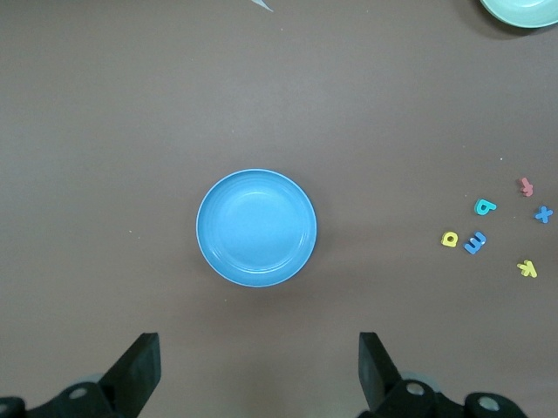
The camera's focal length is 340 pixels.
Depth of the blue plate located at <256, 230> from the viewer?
The blue plate located at <256, 230> appears at a camera distance of 57 centimeters.
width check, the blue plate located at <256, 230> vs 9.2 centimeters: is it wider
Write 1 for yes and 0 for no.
1
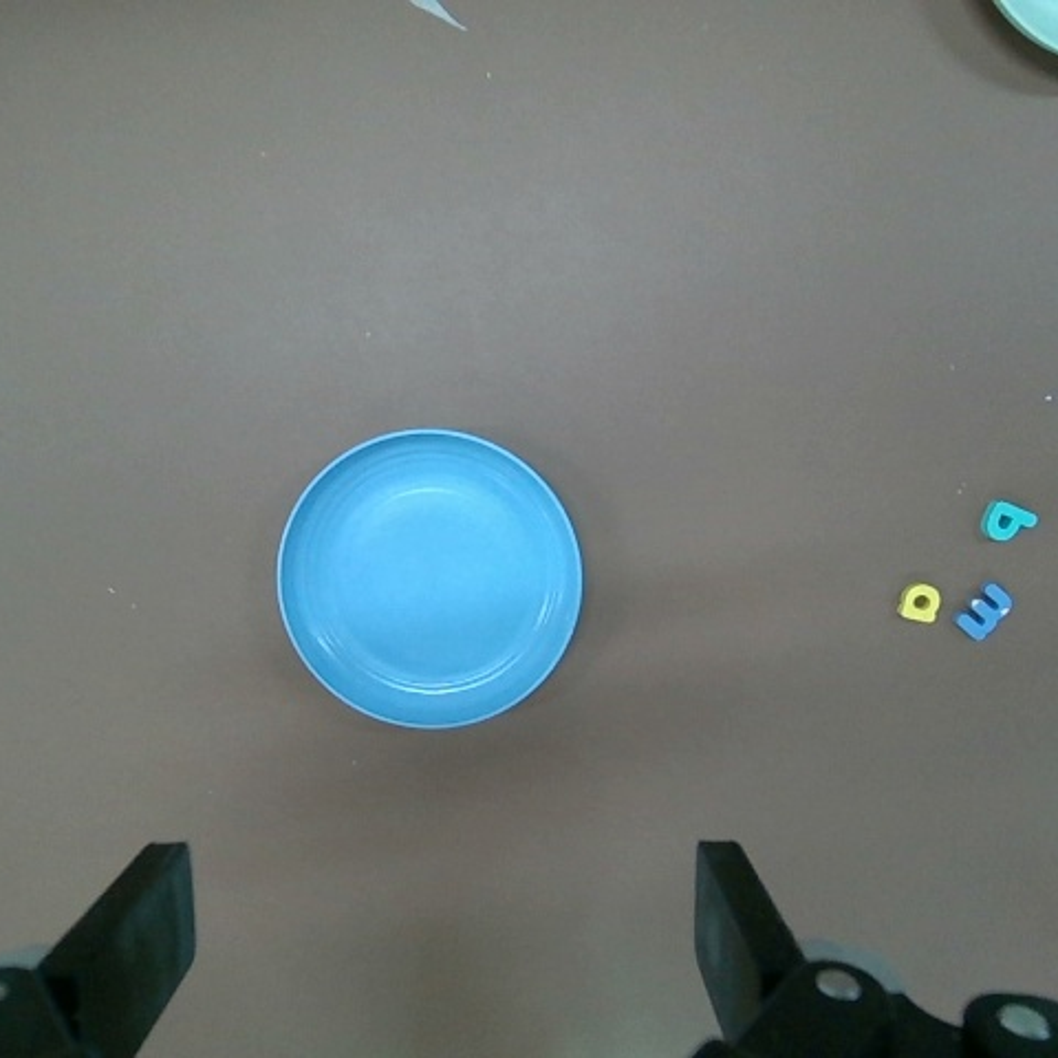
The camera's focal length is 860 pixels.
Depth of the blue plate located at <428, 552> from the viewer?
The blue plate located at <428, 552> appears at a camera distance of 57 centimeters.
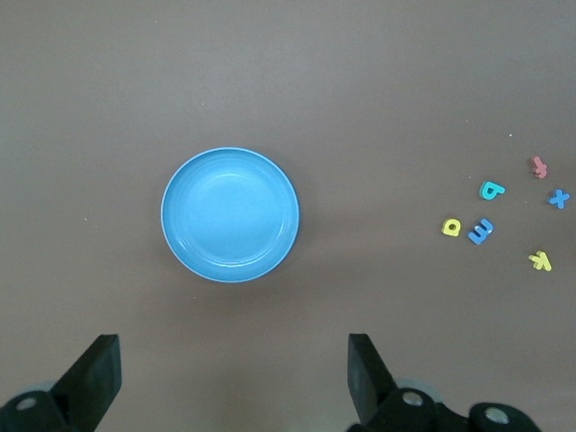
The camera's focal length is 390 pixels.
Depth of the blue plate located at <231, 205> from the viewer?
The blue plate located at <231, 205> appears at a camera distance of 57 centimeters.
